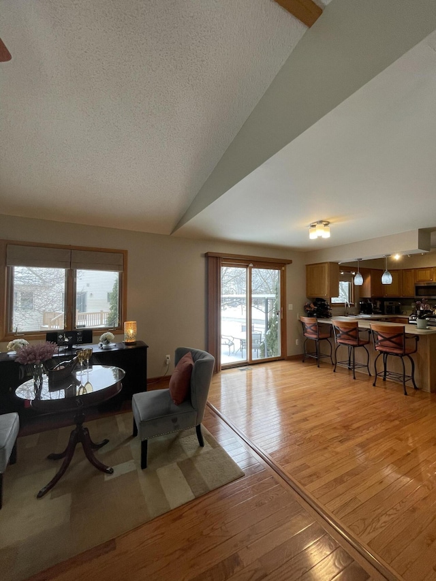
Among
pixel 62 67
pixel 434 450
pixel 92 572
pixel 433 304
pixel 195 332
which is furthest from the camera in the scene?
pixel 433 304

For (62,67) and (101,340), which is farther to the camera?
(101,340)

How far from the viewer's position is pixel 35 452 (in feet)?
6.80

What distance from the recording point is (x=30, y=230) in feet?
9.80

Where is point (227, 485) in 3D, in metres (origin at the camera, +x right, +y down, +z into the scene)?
(0.07, 1.46, 1.72)

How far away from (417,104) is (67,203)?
3263mm

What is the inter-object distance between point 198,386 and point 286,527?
1.07m

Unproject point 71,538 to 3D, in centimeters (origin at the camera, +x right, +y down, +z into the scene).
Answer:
(-86, 145, 134)

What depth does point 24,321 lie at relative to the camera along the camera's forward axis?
9.82ft

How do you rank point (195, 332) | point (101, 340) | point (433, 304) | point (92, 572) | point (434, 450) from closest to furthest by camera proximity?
1. point (92, 572)
2. point (434, 450)
3. point (101, 340)
4. point (195, 332)
5. point (433, 304)

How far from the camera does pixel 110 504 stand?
1.56m

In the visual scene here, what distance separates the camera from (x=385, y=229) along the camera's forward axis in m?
3.55

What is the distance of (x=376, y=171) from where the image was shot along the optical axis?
1.88 meters

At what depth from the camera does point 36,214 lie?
292 cm

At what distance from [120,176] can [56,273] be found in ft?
5.62

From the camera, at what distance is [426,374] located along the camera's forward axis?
3.38 meters

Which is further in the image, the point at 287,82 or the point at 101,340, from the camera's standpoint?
the point at 101,340

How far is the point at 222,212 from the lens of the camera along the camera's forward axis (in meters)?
2.76

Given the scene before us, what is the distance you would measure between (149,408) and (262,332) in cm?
325

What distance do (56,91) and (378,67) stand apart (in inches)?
77.1

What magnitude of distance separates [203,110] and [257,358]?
4.26 metres

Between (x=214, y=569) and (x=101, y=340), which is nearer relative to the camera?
(x=214, y=569)

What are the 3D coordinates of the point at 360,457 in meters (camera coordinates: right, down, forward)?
(1.24, 1.45, 1.99)
